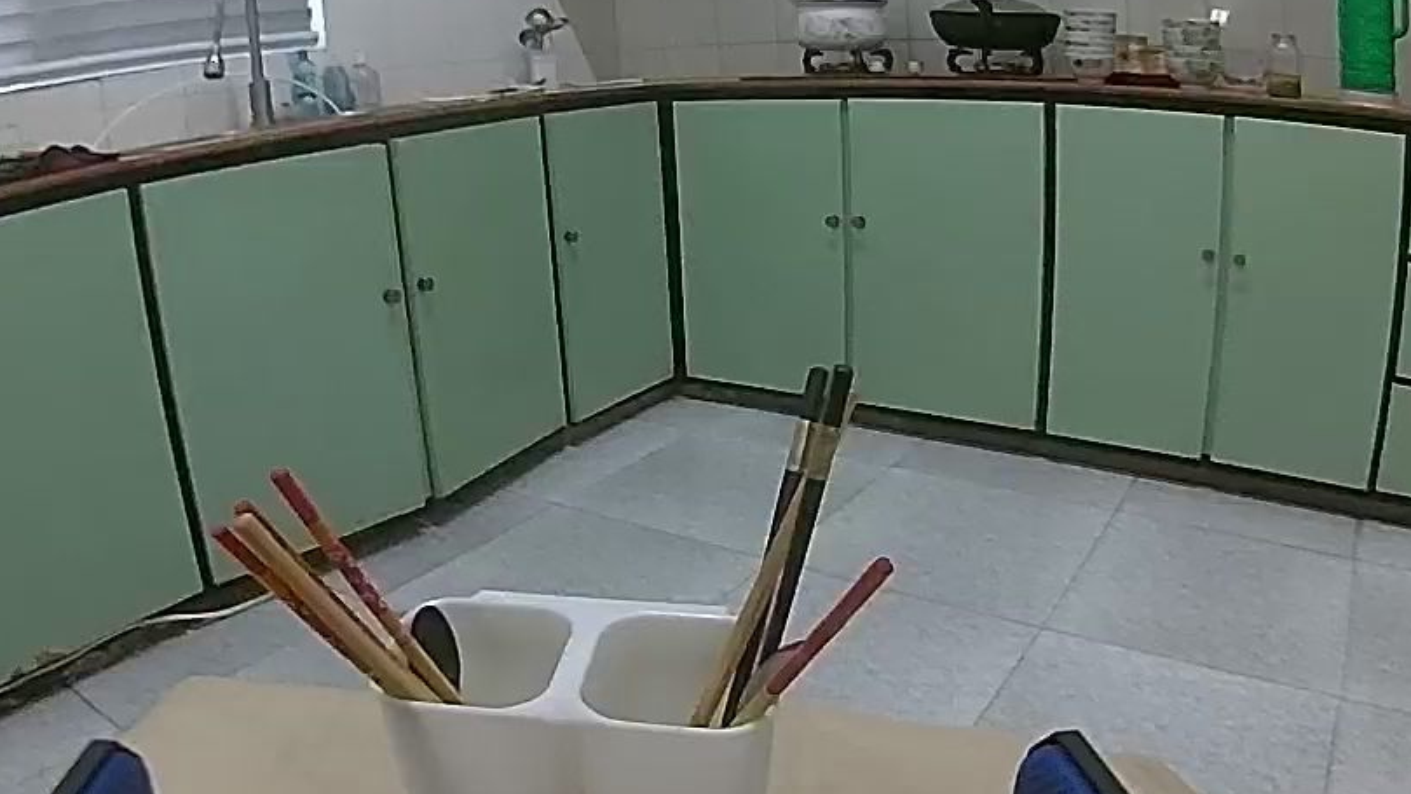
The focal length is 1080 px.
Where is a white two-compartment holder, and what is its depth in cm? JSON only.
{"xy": [567, 758], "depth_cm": 37.7}
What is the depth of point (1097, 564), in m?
1.669
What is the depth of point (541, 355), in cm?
225.0
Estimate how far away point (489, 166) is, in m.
2.045
